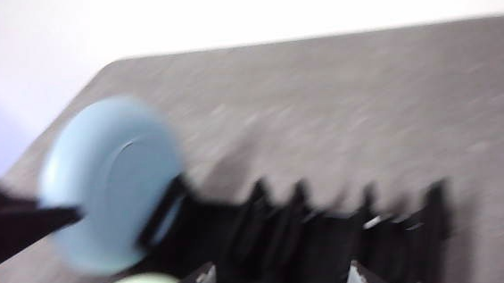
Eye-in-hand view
Operator: Measure the sideways offset of the plate at [111, 164] from the jaws. Use centimeters.
Robot: The horizontal offset in the image from the tool tip to the plate at [111, 164] is 15.7 cm to the left.
Operator: Estimate how much forward motion is left before the fingertips draw even with the plate at [111, 164]. Use centimeters.
Robot: Depth-wise, along the approach, the plate at [111, 164] lies in front of the fingers by 24.2 cm.
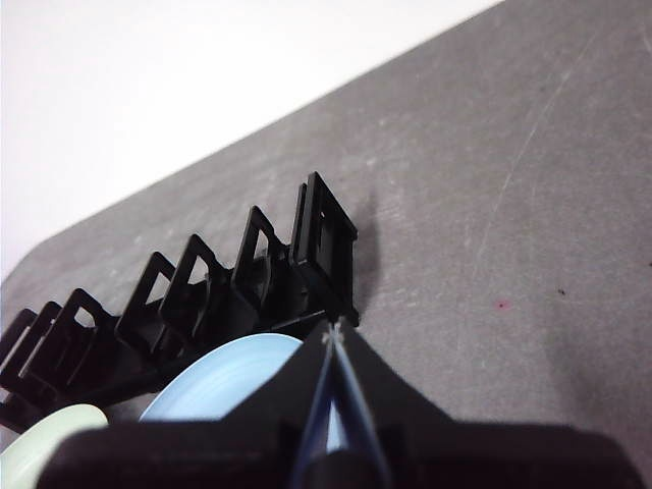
Operator: Measure the sideways offset of the blue plate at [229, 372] from the jaws. Use centimeters.
Robot: The horizontal offset in the image from the tool tip to the blue plate is 8.5 cm to the left.
Operator: Estimate how much forward motion is left before the fingertips draw even with the blue plate. Use centimeters.
Robot: Depth-wise, along the approach, the blue plate lies in front of the fingers by 19.9 cm.
